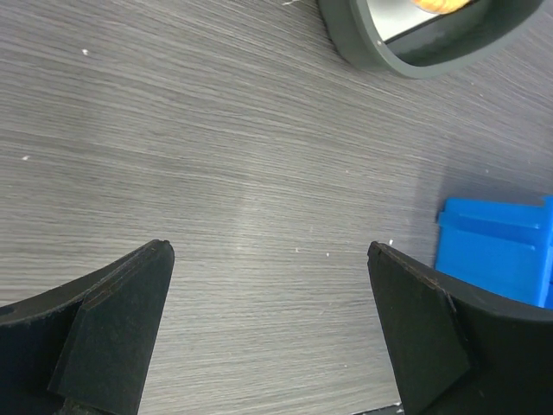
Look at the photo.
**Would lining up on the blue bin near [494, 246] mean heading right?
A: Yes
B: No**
A: Yes

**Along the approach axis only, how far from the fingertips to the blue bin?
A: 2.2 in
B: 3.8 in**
B: 3.8 in

